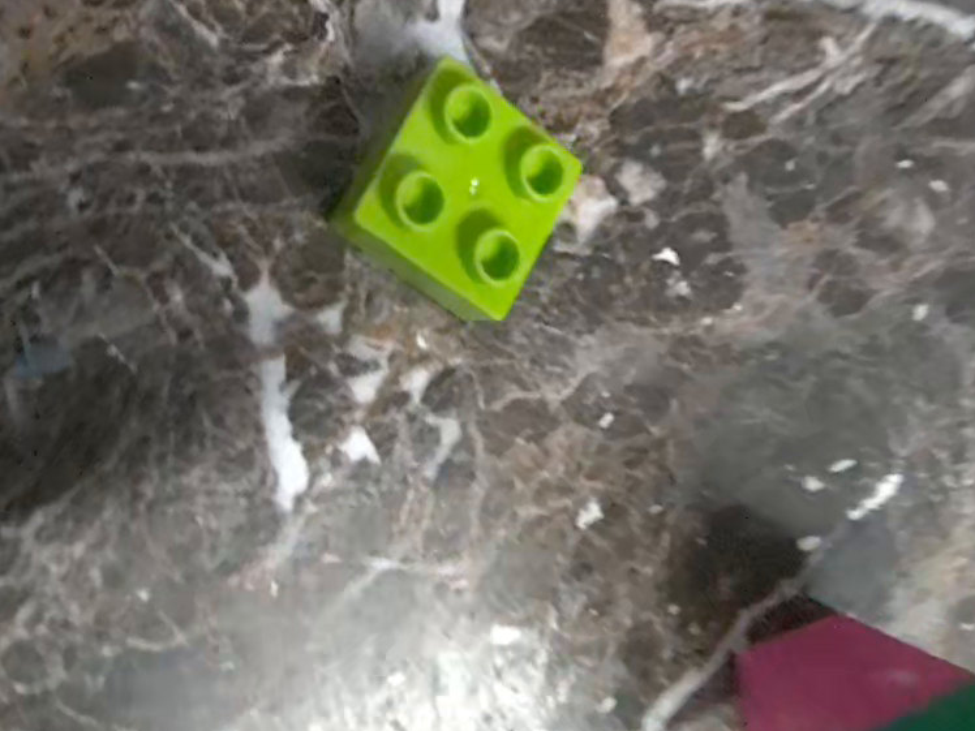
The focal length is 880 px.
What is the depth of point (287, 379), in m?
0.159
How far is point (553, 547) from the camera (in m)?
0.181
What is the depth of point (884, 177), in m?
0.210
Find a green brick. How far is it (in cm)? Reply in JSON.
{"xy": [454, 201], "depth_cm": 14.9}
